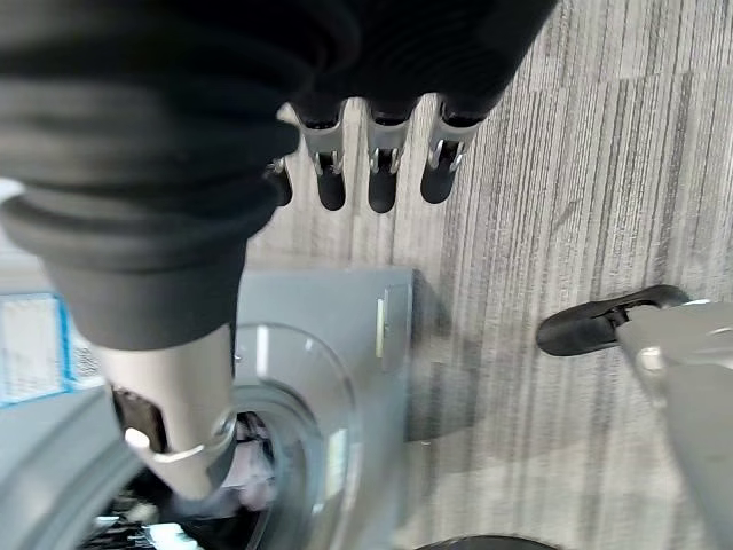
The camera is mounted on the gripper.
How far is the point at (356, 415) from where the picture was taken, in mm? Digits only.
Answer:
505
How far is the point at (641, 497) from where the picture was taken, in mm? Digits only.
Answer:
502
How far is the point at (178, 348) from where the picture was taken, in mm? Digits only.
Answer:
64
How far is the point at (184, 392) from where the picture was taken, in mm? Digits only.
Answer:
70
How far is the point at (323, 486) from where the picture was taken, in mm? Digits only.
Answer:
465
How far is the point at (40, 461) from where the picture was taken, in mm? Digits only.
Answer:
218
